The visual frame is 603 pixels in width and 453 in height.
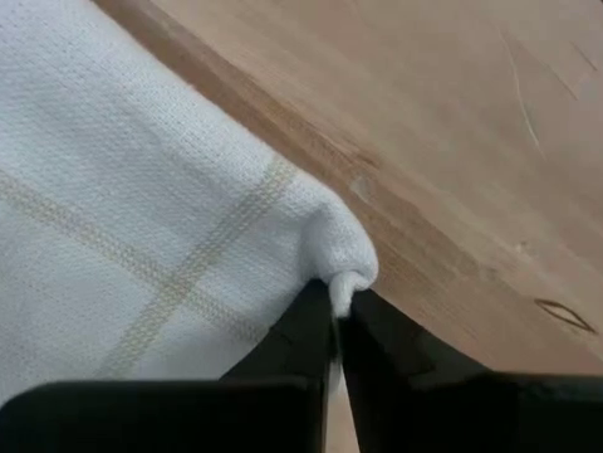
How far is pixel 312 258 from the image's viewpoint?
10.0 centimetres

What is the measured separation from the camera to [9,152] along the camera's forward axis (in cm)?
9.0

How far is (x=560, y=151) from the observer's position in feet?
0.313

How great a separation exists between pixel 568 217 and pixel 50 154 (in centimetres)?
12.4

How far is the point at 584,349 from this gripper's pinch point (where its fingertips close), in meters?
0.072

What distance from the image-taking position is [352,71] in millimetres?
87

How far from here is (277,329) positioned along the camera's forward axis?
0.074m

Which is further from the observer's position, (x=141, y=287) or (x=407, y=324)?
(x=141, y=287)

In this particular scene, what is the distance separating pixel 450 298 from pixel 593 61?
6.3 centimetres

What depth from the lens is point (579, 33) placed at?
0.287 feet

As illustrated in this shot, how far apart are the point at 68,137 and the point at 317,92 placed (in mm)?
56

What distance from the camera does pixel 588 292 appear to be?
108mm

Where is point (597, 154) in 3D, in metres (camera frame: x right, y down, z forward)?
(0.070, -0.017, 0.096)

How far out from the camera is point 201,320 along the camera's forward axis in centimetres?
10.5

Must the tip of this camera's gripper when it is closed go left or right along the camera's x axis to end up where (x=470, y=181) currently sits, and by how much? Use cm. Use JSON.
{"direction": "right", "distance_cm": 3.0}

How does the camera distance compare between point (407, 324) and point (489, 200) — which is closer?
point (407, 324)

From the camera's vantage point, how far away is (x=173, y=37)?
0.273 feet

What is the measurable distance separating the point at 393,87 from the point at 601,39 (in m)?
0.046

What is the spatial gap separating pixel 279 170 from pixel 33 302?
7.0 centimetres

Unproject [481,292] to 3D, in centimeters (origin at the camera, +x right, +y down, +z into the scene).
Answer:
(4.7, 1.7, 10.6)

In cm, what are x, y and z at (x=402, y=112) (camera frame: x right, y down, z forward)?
(2.2, -2.5, 9.1)

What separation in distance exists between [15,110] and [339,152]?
0.235 feet

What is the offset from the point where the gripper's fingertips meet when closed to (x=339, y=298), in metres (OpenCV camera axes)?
(-0.001, -0.002, -0.017)
